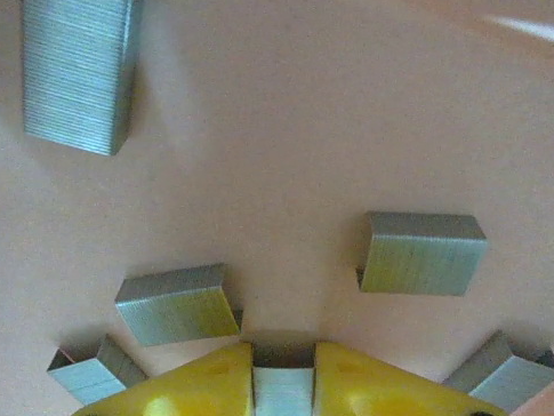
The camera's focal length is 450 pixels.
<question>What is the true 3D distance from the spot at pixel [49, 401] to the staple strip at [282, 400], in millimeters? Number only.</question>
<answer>56</answer>
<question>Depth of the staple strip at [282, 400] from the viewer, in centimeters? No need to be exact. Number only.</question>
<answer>9</answer>
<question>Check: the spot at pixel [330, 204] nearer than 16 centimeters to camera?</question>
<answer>yes</answer>
